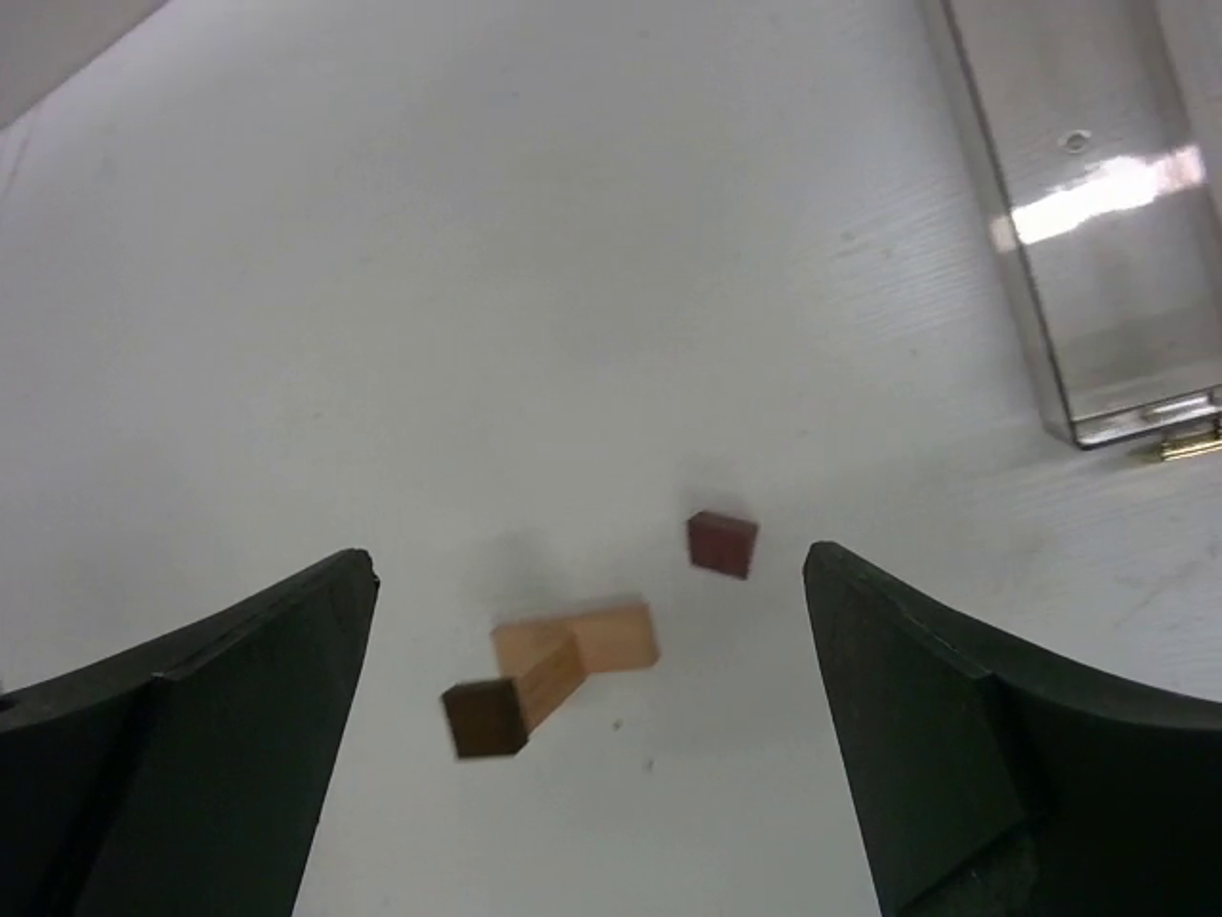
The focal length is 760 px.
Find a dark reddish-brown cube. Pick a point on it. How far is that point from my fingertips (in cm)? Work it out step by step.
Where the fingertips would meet: at (588, 561), depth ≈ 14.9 cm
Dark reddish-brown cube: at (718, 539), depth ≈ 35.0 cm
Ahead = object depth − fingertip depth = 35.0 − 14.9 = 20.1 cm
Right of the fingertips ≈ 5.3 cm
Down from the fingertips ≈ 1.6 cm
Straight-line distance = √(ahead² + right² + down²) = √(20.1² + 5.3² + 1.6²) = 20.8 cm
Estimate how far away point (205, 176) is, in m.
0.459
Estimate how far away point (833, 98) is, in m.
0.326
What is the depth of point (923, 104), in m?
0.314
